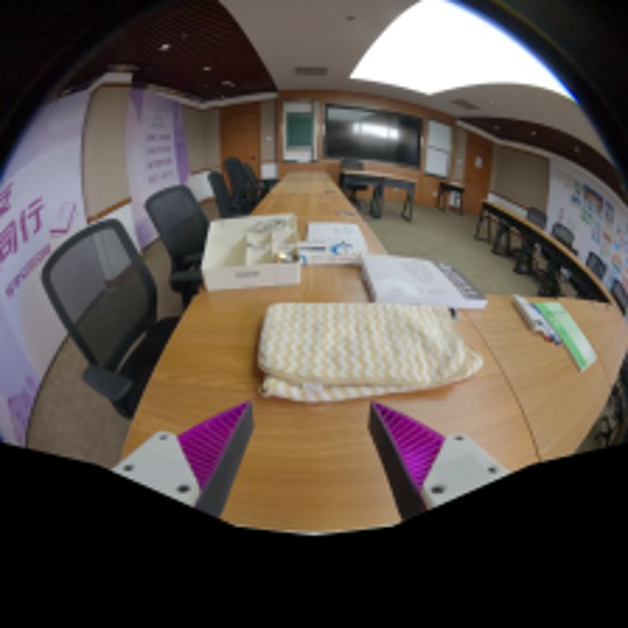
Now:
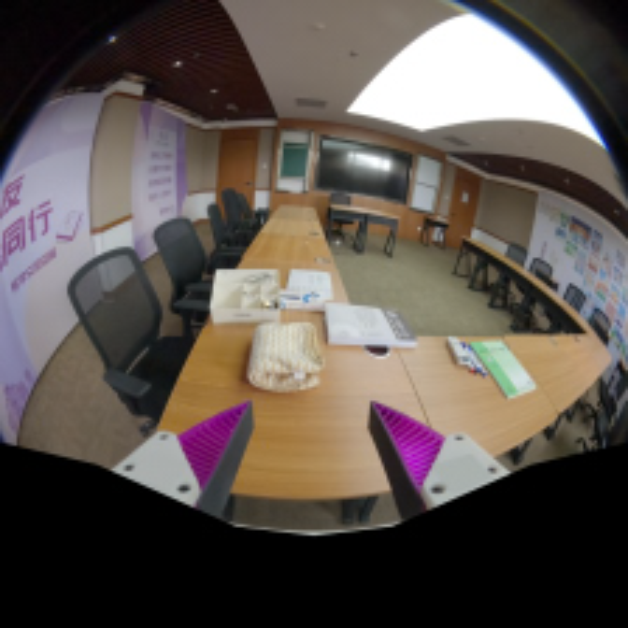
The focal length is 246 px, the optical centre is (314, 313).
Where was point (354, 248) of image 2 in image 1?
[371, 213]
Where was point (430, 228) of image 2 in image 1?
[446, 192]
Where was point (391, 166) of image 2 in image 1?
[399, 133]
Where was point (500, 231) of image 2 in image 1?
[517, 197]
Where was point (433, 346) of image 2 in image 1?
[500, 307]
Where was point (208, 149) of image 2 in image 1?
[208, 128]
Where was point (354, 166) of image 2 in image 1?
[362, 134]
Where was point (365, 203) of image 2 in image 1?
[378, 168]
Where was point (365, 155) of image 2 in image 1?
[372, 123]
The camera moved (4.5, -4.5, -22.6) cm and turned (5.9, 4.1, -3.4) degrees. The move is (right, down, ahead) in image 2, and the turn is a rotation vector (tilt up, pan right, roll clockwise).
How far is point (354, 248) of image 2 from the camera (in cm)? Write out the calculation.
In image 1: (371, 213)
Lens distortion: too large to triangulate
Estimated depth ≈ 429.6 cm
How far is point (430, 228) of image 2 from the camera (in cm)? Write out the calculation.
In image 1: (446, 192)
Lens distortion: too large to triangulate
Estimated depth ≈ 574.3 cm
